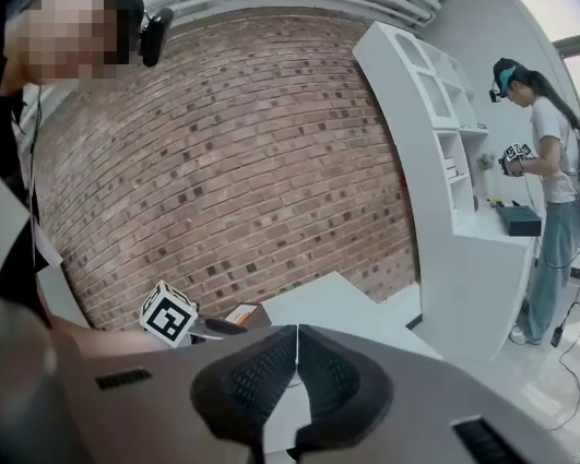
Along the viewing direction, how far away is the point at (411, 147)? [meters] approx. 0.685 m
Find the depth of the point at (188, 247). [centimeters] approx. 70.7 cm
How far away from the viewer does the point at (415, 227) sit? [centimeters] approx. 83.8 cm
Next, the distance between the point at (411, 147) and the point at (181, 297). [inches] approx. 42.2 in
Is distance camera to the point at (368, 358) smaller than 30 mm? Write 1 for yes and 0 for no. 0
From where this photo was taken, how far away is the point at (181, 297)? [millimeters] approx. 251 mm
